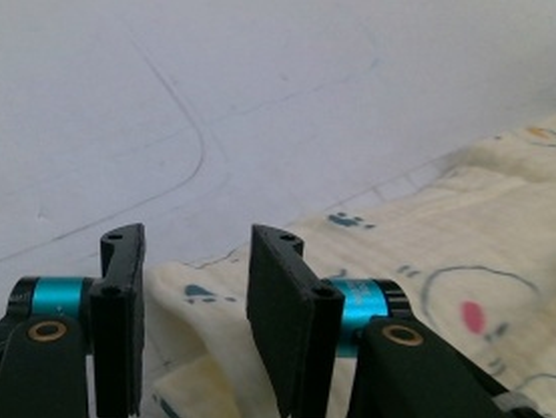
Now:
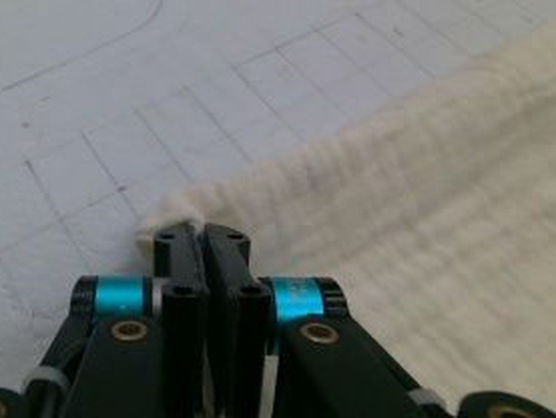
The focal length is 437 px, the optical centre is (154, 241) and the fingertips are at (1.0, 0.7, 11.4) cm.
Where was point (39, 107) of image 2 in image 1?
[87, 264]
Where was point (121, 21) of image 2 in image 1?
[165, 174]
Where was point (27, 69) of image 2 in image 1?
[76, 219]
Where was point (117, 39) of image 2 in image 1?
[162, 193]
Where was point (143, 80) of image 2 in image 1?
[185, 242]
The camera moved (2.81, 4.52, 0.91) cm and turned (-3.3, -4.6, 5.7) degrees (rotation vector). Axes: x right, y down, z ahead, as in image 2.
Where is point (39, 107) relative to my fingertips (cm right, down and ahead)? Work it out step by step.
Same point in image 1: (87, 264)
Lens distortion: small
Corrected for the turn = (87, 264) rotated by (3.3, 4.6, -5.7) degrees = (124, 243)
Disparity in y = 243 - 107 = 136 px
Pixels from centre = 243 - 241 = 2 px
Depth = (focal length · move down - pixels from centre · move ahead) / disparity = (437 · 4.52 - 2 · 0.91) / 136 = (1975.24 - 1.82) / 136 = 1973.42 / 136 = 14.5 cm
Right of the camera = (x - centre x) · depth / focal length = (39 - 154) · 14.5 / 437 = -3.8 cm
Down from the camera = (y - centre y) · depth / focal length = (107 - 241) · 14.5 / 437 = -4.4 cm
Offset = (right, down, depth) - fingertips = (-3.8, -4.4, 14.5) - (1.0, 0.7, 11.4) = (-4.8, -5.1, 3.1) cm
Is that point where the fingertips would close? no
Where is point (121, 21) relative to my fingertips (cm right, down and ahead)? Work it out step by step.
Same point in image 1: (165, 174)
Lens distortion: small
Corrected for the turn = (165, 174) rotated by (3.3, 4.6, -5.7) degrees = (192, 145)
Disparity in y = 145 - 21 = 124 px
Pixels from centre = 145 - 241 = -96 px
Depth = (focal length · move down - pixels from centre · move ahead) / disparity = (437 · 4.52 - (-96) · 0.91) / 124 = (1975.24 - (-87.36)) / 124 = 2062.6 / 124 = 16.6 cm
Right of the camera = (x - centre x) · depth / focal length = (121 - 154) · 16.6 / 437 = -1.3 cm
Down from the camera = (y - centre y) · depth / focal length = (21 - 241) · 16.6 / 437 = -8.4 cm
Offset = (right, down, depth) - fingertips = (-1.3, -8.4, 16.6) - (1.0, 0.7, 11.4) = (-2.3, -9.1, 5.2) cm
Is that point where the fingertips would close? no
